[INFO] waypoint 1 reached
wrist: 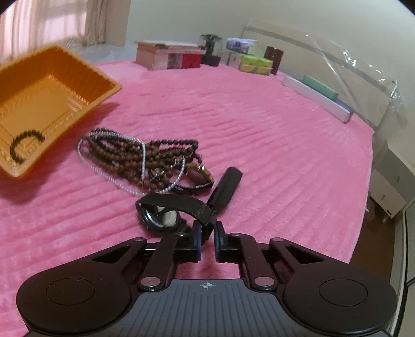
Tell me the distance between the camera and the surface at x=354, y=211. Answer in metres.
Roughly 0.258 m from the viewpoint.
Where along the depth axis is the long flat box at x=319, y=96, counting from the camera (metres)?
Roughly 0.714 m.
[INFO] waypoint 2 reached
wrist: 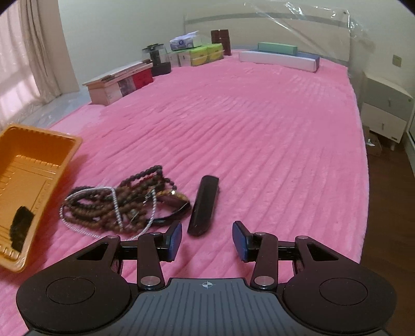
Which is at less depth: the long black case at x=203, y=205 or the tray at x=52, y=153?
Closer: the long black case
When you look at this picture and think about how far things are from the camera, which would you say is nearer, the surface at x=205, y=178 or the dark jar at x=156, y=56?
The surface at x=205, y=178 is closest.
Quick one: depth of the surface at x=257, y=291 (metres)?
Approximately 0.052 m.
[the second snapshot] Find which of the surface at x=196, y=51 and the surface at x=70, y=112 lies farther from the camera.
It's the surface at x=196, y=51.
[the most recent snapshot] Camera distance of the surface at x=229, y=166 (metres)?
That's 0.260 m.
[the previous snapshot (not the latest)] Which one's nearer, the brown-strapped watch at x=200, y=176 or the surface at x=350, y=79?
Pretty sure it's the brown-strapped watch at x=200, y=176.
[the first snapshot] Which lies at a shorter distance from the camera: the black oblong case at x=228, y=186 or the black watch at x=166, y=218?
Going with the black watch.
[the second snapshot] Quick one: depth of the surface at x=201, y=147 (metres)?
That's 0.299 m.
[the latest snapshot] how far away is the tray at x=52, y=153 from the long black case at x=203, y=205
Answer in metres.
The distance is about 0.334 m.
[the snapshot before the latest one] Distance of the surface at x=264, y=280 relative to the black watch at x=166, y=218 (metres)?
It comes to 0.106 m.
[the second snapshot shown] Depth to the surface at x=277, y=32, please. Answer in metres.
1.187 m.
